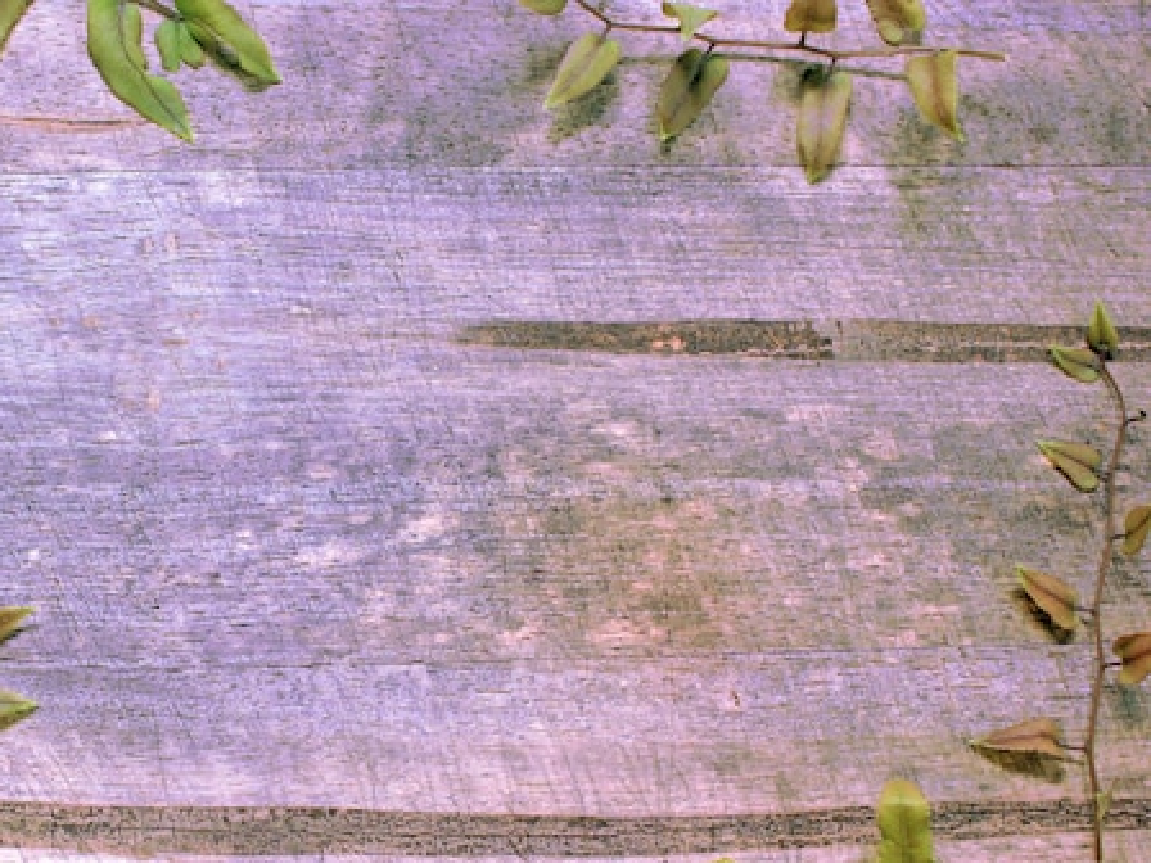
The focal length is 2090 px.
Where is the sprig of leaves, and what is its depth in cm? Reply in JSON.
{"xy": [1064, 599], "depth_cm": 62.8}
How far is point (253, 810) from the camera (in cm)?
60.7
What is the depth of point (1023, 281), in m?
0.658
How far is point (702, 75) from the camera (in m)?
0.659
